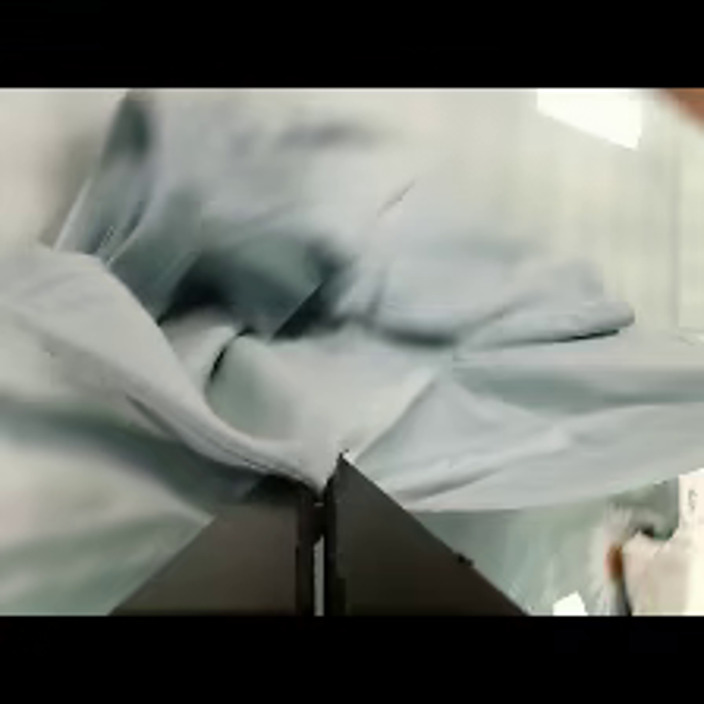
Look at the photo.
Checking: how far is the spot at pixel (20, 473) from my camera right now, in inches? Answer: 14.5 in.
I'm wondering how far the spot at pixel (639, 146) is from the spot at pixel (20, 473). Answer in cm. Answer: 74.8 cm.
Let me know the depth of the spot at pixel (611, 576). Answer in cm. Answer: 74.9 cm.
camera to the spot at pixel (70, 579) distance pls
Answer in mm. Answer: 381 mm.
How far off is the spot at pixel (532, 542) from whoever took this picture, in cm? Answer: 66.3 cm.
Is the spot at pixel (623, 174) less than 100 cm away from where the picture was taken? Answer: Yes.
